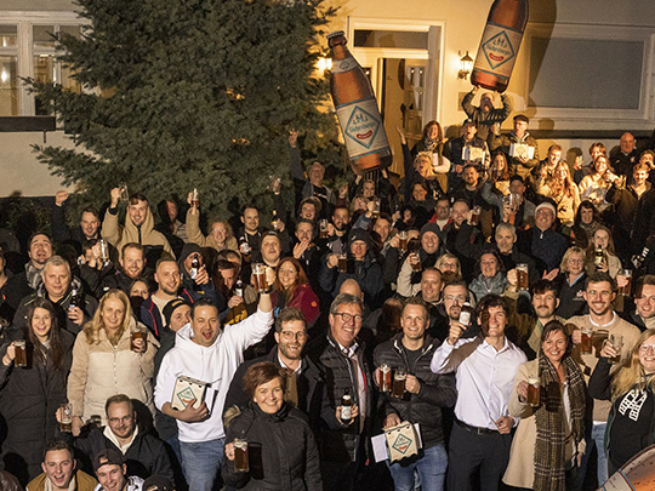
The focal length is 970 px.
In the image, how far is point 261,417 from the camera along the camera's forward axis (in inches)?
198

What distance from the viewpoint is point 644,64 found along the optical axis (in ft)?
48.6

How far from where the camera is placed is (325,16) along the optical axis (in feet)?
37.7

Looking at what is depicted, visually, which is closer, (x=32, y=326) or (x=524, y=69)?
(x=32, y=326)

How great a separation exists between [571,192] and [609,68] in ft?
15.8

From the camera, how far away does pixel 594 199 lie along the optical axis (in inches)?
413

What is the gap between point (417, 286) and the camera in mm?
7973

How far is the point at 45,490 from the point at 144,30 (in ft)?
20.9

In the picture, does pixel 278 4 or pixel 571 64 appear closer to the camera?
pixel 278 4

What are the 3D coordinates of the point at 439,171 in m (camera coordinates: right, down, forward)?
(1.32, -0.87, 11.40)

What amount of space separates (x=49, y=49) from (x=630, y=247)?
295 inches

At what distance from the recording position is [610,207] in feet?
35.3

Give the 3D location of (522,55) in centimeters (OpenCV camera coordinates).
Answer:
(293, -287, 1454)

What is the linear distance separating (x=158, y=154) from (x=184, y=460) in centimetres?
551

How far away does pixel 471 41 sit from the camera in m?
14.0

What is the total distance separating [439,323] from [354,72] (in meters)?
5.52

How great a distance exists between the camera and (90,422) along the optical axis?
599 cm

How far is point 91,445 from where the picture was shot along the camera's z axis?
5.92 metres

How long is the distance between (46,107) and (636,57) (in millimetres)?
8931

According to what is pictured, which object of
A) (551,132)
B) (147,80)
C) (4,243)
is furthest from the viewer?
(551,132)

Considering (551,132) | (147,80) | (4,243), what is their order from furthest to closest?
(551,132), (147,80), (4,243)

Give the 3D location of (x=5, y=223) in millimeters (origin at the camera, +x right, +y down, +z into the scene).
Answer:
(-3939, -268, 11876)

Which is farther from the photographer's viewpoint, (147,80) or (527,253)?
(147,80)
